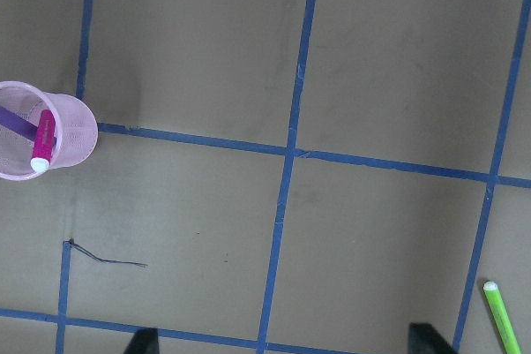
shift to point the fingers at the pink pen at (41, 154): 196 mm left, then 67 mm up
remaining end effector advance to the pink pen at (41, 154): 203 mm
